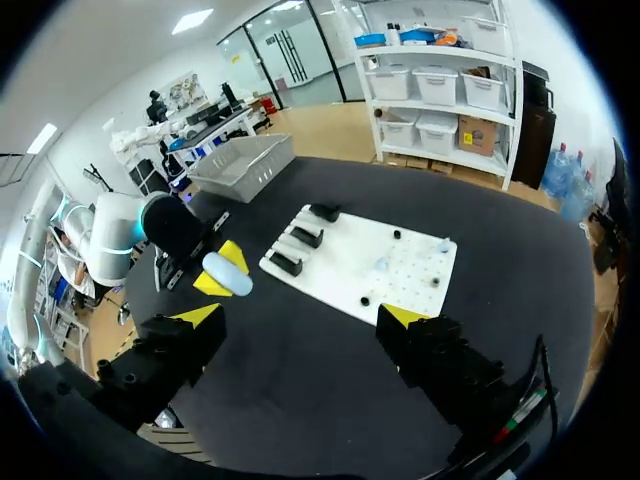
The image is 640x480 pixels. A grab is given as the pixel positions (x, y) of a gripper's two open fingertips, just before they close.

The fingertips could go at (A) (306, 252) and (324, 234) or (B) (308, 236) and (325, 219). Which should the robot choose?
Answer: A

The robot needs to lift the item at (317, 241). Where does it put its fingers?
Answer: [[303, 249], [316, 232]]

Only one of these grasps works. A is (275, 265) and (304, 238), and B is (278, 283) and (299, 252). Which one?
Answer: B

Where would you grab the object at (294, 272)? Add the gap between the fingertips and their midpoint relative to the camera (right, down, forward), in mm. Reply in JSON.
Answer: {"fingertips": [[282, 278], [296, 257]], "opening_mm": 42, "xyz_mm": [-29, 55, 335]}

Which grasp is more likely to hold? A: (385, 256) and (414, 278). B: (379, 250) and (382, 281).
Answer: B

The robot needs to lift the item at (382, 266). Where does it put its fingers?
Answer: [[368, 254], [396, 276]]

